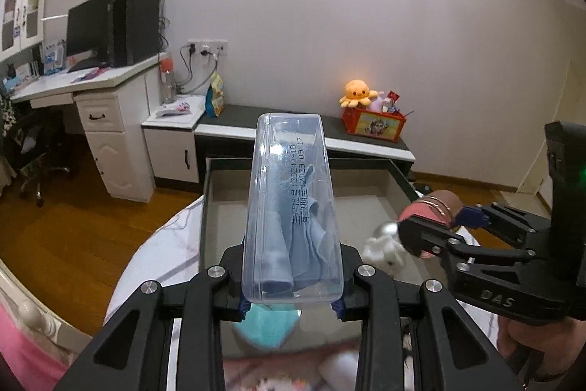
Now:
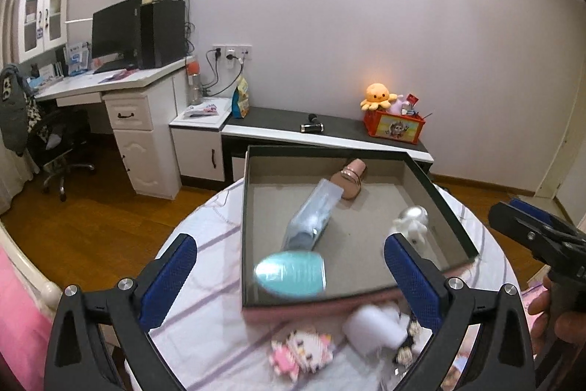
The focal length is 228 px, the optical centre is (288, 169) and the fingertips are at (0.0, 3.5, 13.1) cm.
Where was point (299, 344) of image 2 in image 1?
out of view
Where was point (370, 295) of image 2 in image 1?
[346, 343]
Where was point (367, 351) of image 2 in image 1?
out of view
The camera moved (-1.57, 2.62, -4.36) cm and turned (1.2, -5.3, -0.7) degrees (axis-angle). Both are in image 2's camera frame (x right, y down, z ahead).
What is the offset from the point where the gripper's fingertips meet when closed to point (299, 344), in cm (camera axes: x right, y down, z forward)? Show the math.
Same point in image 1: out of view, so can't triangulate
Depth ≈ 15.5 cm
Right of the camera ≈ 1.0 cm
Down from the camera ≈ 15.1 cm
Offset = (right, down, depth) - fingertips = (1.0, 15.1, 15.5) - (0.0, 3.5, 13.1) = (1.0, 11.6, 2.4) cm
Between the fingers? no
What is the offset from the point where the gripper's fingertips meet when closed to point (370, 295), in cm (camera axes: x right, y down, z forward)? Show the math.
Same point in image 1: (346, 343)
Lens distortion: too large to triangulate
Depth ≈ 17.5 cm
Right of the camera ≈ 7.5 cm
Down from the camera ≈ 11.5 cm
Offset = (right, down, depth) - fingertips = (7.5, 11.5, 17.5) - (0.0, 3.5, 13.1) = (7.5, 8.0, 4.4) cm
Between the fingers? no
